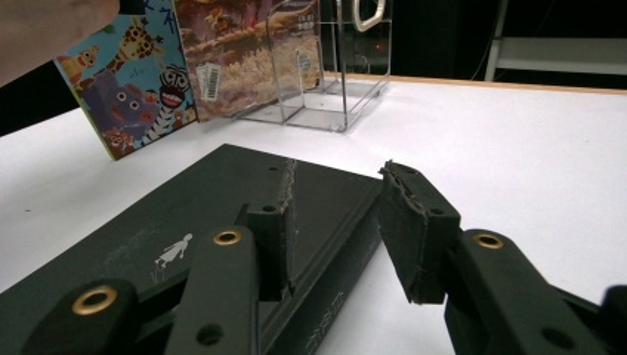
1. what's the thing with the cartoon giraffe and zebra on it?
A children's picture book.
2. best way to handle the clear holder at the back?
Gently, by its clear walls.
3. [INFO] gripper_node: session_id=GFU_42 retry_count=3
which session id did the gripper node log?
The logged session id is GFU_42.
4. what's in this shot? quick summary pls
A robot gripper's two dark jaws are over a black book on a white table, with colorful books and a clear acrylic stand behind and part of a hand at the top left.
5. Between the point at column 243, row 73 and the black book at column 184, row 222, which is nearer the lens? Answer in a sentence.
The black book at column 184, row 222 sits closer.
